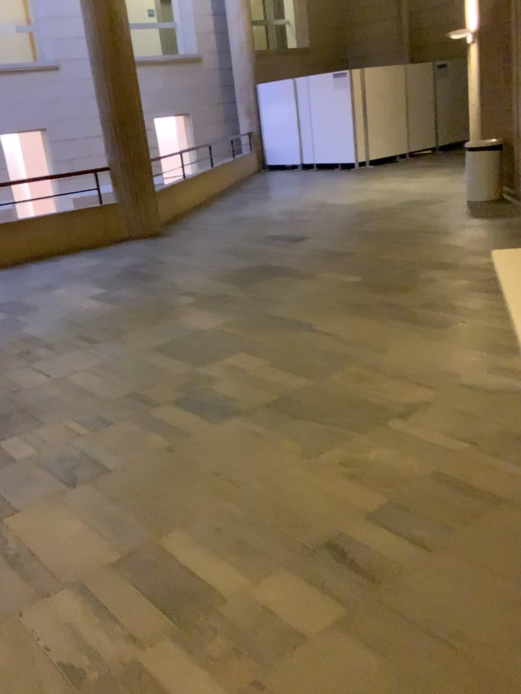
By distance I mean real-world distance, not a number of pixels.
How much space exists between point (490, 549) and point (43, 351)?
11.2 ft

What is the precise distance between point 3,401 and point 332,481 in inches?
84.4

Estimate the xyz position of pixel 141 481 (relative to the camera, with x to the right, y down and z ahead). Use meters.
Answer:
(-0.50, 0.56, 3.00)

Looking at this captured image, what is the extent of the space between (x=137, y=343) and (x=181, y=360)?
544 millimetres

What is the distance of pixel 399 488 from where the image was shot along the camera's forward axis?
9.01ft

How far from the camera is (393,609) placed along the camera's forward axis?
2.12 meters

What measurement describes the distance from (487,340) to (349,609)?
2.42 meters

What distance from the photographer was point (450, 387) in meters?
3.58

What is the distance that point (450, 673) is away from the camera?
6.12ft

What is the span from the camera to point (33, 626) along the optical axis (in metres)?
2.22

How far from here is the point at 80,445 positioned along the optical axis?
341 cm

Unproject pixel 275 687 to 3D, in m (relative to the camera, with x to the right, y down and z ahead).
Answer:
(0.04, 0.88, 1.90)

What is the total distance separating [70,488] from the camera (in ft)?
9.90

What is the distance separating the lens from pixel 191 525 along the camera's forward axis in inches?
105

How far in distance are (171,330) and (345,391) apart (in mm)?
1712

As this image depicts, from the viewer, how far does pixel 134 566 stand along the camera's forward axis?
2457 millimetres

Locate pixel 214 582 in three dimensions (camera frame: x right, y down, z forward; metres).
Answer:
(-0.15, 0.76, 2.33)
